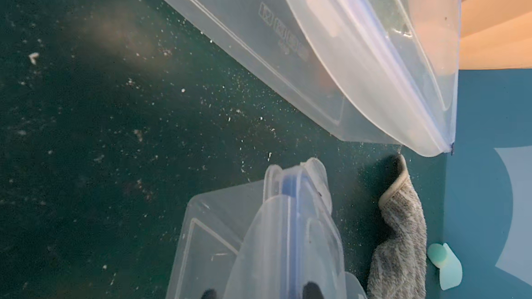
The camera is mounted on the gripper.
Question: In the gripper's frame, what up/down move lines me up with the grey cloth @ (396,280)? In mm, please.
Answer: down 174 millimetres

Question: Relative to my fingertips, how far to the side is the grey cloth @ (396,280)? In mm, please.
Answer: right 136 millimetres

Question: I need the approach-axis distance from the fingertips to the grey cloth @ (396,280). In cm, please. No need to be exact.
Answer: 14 centimetres

